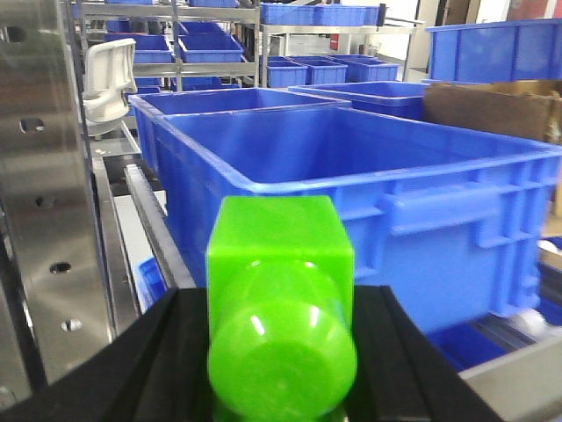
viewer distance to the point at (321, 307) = 8.4 cm
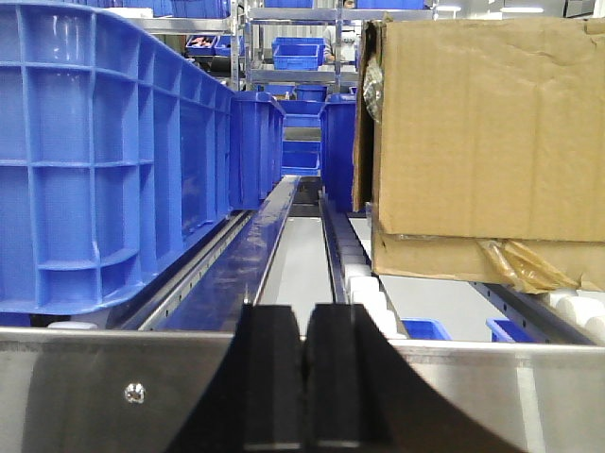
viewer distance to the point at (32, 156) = 23.6 cm
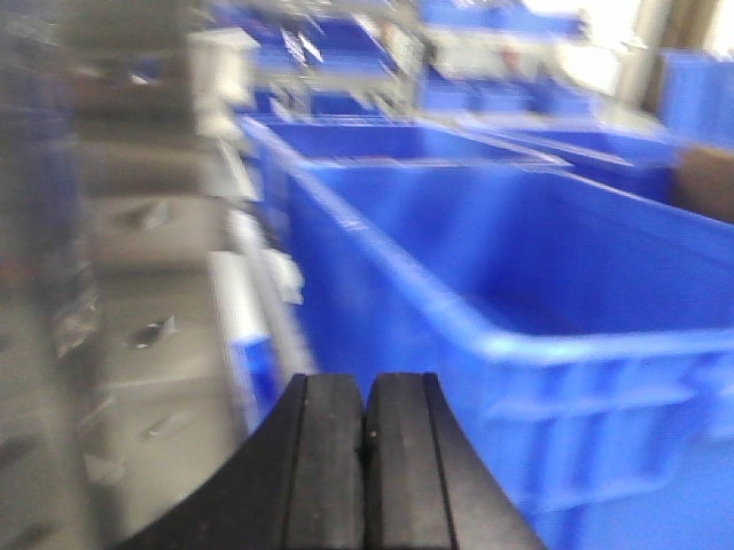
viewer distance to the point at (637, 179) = 72.0 cm
